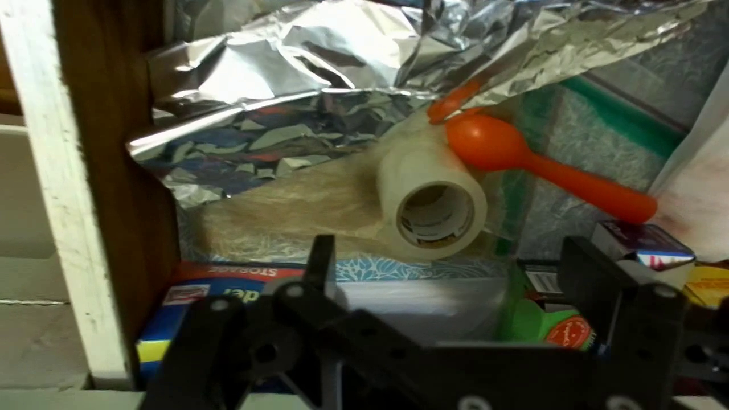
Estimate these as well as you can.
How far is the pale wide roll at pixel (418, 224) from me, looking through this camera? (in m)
0.257 meters.
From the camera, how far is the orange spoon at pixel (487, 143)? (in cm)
Its depth is about 25.3 centimeters.
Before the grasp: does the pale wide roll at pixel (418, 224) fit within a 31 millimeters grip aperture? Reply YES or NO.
NO.
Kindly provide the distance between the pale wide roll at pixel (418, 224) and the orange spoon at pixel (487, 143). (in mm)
approx 64 millimeters
